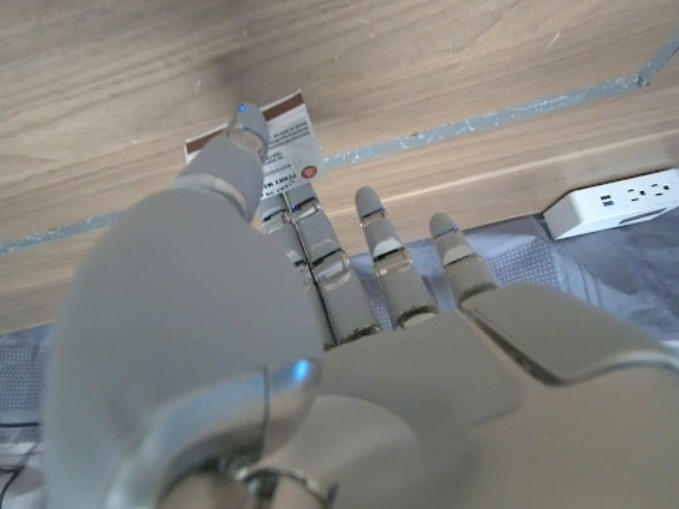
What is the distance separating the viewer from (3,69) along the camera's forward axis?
0.146 metres

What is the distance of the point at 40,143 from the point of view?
18.9cm

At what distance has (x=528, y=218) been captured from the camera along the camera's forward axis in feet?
1.696

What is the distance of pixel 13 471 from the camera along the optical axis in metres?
0.460

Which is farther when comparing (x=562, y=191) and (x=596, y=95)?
(x=562, y=191)

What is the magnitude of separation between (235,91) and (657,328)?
54.8 cm

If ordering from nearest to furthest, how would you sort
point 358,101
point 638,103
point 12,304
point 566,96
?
1. point 358,101
2. point 566,96
3. point 638,103
4. point 12,304

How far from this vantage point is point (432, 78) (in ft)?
0.694

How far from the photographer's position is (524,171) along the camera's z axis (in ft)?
1.205

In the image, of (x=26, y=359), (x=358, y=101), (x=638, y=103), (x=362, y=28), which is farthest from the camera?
(x=26, y=359)

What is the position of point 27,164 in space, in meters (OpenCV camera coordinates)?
(-0.211, -0.056, 0.202)

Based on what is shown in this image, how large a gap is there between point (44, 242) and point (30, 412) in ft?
1.342

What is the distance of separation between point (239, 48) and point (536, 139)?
278 mm

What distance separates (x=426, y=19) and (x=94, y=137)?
0.687 ft

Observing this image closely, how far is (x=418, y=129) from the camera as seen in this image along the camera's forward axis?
0.257m

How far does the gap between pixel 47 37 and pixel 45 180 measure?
0.394 feet

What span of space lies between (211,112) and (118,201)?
0.429 feet

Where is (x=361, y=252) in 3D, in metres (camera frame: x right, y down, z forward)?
(0.034, -0.003, 0.519)

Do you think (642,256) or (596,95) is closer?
(596,95)

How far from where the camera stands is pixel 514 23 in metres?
0.189

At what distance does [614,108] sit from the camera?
0.291m

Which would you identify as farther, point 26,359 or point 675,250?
point 26,359

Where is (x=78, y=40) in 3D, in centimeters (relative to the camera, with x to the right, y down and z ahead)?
(-12.2, -9.2, 14.2)
